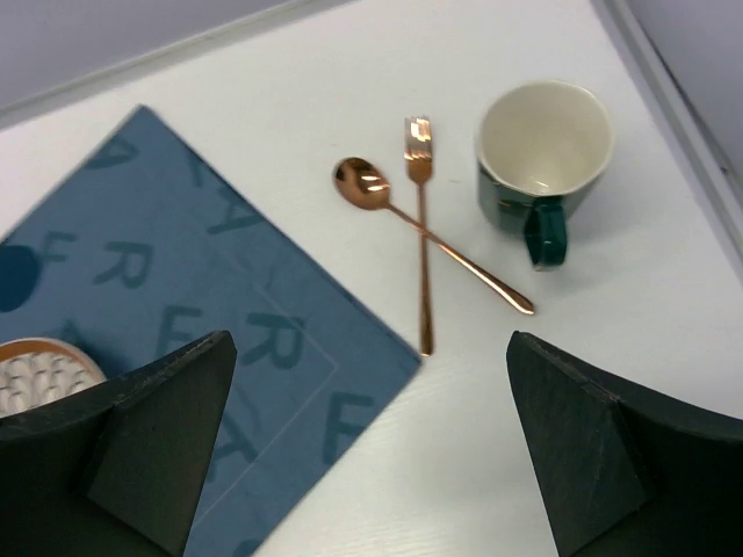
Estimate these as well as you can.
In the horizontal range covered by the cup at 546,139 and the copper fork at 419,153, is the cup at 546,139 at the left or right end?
right
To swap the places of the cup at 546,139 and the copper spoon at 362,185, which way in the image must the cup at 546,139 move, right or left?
left
